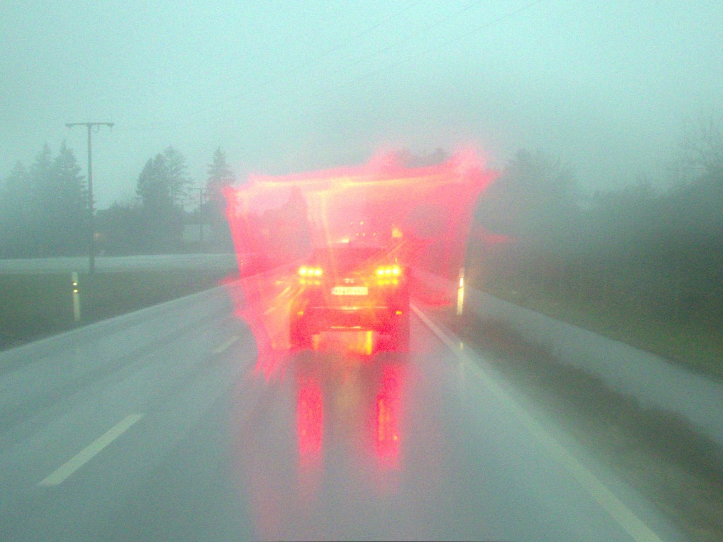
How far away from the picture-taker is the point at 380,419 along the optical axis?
21.5 m

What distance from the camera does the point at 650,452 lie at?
12353 millimetres

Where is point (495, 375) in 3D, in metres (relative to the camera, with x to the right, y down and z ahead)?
(1.53, 1.19, 17.75)

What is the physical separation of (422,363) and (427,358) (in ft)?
0.76

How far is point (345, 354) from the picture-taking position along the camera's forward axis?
21.4 metres

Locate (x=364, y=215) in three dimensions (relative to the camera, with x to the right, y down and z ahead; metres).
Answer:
(0.05, -0.76, 21.36)

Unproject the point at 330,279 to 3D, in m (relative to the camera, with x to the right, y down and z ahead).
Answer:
(-0.43, 0.12, 21.49)

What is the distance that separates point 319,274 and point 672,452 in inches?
379

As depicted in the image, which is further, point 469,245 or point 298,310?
point 469,245

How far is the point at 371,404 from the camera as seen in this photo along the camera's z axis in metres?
21.5

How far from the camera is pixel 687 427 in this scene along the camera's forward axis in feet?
42.6

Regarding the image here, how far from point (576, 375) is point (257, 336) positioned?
470cm

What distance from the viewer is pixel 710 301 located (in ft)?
111

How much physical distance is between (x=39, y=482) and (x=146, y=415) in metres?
3.58

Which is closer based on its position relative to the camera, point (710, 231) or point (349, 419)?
point (349, 419)

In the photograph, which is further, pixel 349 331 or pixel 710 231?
pixel 710 231

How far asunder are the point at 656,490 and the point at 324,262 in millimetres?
11828

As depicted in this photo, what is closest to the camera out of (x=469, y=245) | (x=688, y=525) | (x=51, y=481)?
(x=688, y=525)

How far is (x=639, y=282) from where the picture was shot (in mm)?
41434

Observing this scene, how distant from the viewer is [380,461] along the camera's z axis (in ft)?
70.4

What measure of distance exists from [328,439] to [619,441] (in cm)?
877

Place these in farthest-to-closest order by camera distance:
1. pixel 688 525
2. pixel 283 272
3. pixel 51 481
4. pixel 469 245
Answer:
pixel 469 245, pixel 283 272, pixel 51 481, pixel 688 525

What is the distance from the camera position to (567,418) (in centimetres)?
1442
